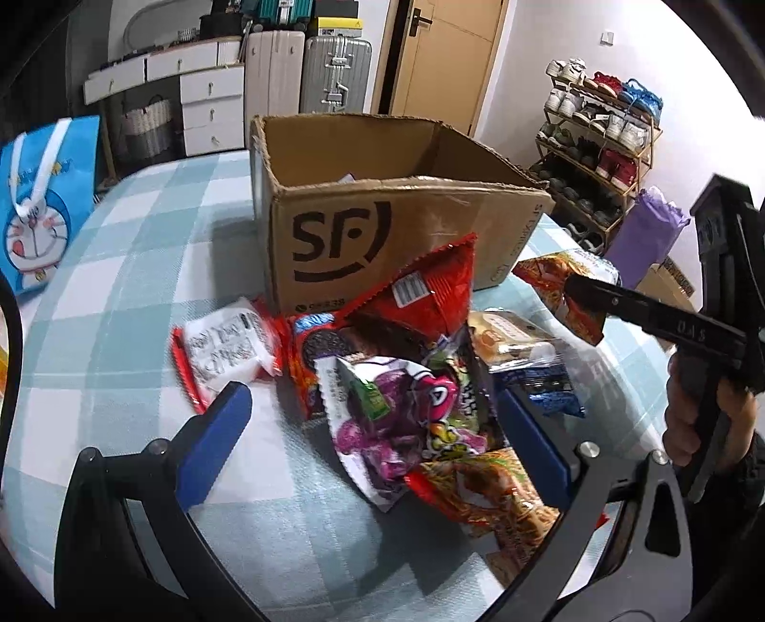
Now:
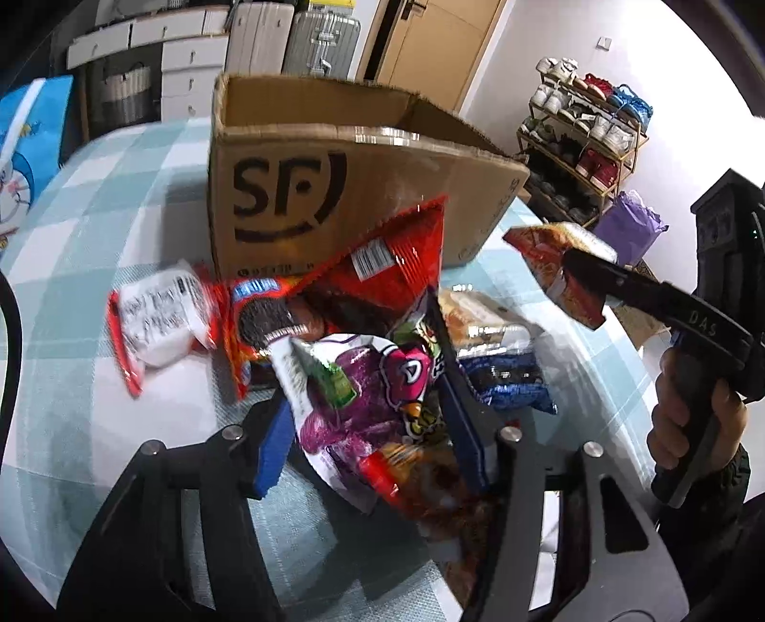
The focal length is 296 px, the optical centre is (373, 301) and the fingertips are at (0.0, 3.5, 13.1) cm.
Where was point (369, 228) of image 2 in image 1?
[408, 263]
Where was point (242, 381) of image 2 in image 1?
[308, 403]
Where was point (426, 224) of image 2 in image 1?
[457, 259]
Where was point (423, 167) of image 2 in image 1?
[456, 205]
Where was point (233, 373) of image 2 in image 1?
[299, 396]
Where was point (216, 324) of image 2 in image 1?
[280, 353]
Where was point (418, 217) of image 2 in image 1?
[451, 253]
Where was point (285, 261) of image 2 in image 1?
[338, 295]
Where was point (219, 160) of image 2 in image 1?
[279, 214]
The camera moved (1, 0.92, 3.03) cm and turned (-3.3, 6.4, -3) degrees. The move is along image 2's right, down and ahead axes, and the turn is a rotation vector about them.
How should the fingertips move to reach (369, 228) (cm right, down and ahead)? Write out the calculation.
Match in image 1: (408, 263)
Lens distortion: small
With the camera's turn undone = (408, 263) rotated by (3.3, -6.4, 3) degrees = (377, 247)
Disparity in y = 247 − 228 = 19 px
Pixels from centre = 247 − 301 = -54 px
Depth = (focal length × move down − pixels from centre × move ahead) ÷ disparity = (296 × 0.92 − (-54) × 3.03) ÷ 19 = (272.32 − (-163.62)) ÷ 19 = 435.94 ÷ 19 = 22.9 cm
Right of the camera ≈ -0.3 cm
Down from the camera ≈ -5.8 cm
Offset = (right, down, depth) − fingertips = (-0.3, -5.8, 22.9) − (0.0, 3.5, 13.1) = (-0.3, -9.3, 9.8) cm
If I closed now, would that point be between the fingertips? no
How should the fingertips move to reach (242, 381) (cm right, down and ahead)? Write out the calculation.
Match in image 1: (308, 403)
Lens distortion: too large to triangulate
Depth by eye ≈ 16.8 cm
Right of the camera ≈ -8.2 cm
Down from the camera ≈ 5.0 cm
Offset = (right, down, depth) − fingertips = (-8.2, 5.0, 16.8) − (0.0, 3.5, 13.1) = (-8.2, 1.5, 3.7) cm
If I closed now, would that point be between the fingertips? no
